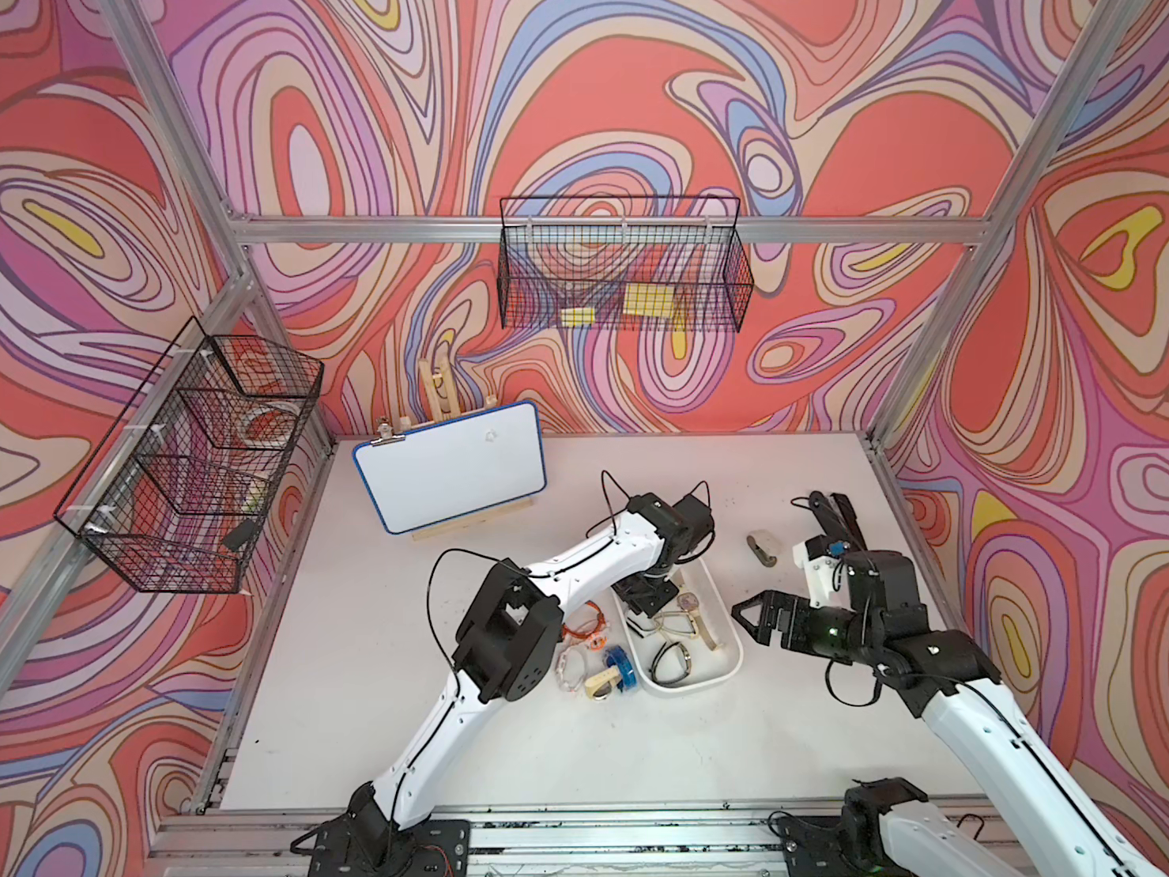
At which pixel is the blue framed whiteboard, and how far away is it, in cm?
(443, 470), 91.3 cm
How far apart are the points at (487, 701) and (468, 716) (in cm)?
3.0
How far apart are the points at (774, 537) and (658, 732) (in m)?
0.41
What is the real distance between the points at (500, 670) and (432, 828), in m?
0.34
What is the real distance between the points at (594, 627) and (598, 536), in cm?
29.8
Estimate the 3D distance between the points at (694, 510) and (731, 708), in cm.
31.9
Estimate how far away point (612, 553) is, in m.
0.65
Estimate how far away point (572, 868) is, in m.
0.74
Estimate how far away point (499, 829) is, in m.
0.78
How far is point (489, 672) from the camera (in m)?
0.60
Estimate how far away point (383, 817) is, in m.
0.64
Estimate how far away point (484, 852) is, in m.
0.76
